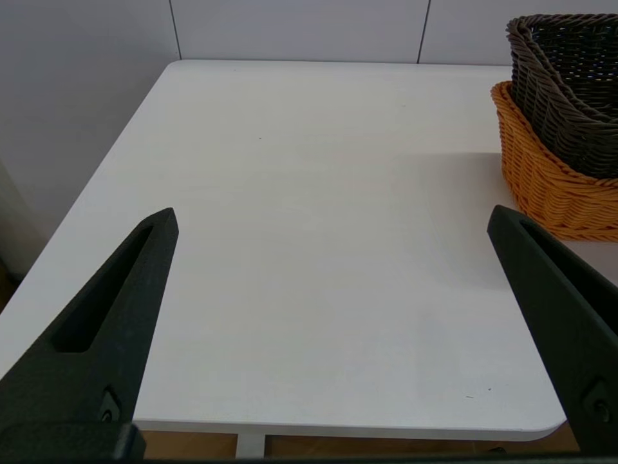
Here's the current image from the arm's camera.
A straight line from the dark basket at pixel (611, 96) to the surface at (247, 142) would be 42.7 centimeters long.
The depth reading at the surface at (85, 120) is 75.6 centimeters.
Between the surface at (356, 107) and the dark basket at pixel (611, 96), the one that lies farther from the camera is the surface at (356, 107).
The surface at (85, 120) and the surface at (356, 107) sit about 50.6 centimeters from each other.
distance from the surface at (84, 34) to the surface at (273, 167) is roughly 42.8 centimeters
